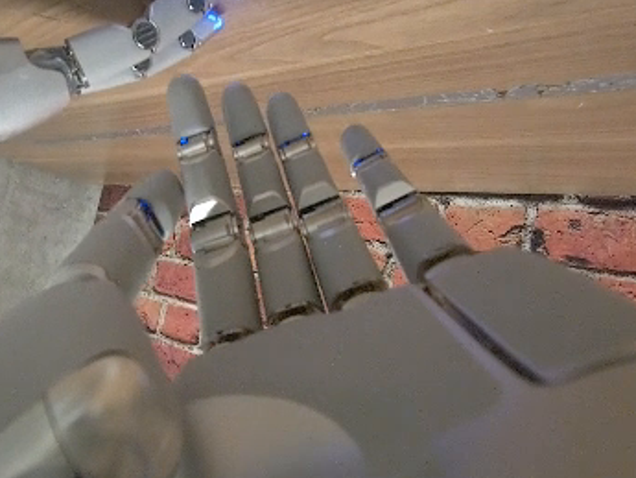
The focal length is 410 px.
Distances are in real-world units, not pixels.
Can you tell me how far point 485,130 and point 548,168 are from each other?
0.12 meters

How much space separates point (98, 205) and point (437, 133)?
2.618ft

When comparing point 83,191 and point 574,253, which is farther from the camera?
point 83,191

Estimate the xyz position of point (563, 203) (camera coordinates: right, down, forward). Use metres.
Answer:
(0.268, -0.039, 0.536)

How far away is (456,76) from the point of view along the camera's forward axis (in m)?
0.30

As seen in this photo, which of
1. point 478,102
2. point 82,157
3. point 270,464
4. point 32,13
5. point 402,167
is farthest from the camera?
point 82,157

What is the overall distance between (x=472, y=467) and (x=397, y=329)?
0.02 metres

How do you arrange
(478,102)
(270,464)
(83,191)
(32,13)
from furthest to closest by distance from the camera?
(83,191), (478,102), (32,13), (270,464)

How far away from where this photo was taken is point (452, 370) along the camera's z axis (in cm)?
6.3

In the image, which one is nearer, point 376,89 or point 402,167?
point 376,89

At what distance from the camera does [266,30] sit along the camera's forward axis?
0.841 feet

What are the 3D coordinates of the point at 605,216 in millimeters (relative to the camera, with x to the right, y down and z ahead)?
(300, -25, 521)

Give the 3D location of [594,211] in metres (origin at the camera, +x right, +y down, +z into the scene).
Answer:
(0.292, -0.030, 0.525)

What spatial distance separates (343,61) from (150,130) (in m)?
0.28

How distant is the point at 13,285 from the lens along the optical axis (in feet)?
2.38

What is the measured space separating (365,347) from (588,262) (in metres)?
0.53

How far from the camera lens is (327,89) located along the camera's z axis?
32.9 centimetres

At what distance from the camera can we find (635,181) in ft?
1.55

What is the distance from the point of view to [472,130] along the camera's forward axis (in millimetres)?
380

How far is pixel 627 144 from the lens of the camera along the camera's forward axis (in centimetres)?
38.5

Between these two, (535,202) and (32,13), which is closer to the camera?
(32,13)

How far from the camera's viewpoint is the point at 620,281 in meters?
0.51

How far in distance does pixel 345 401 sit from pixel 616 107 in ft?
1.13
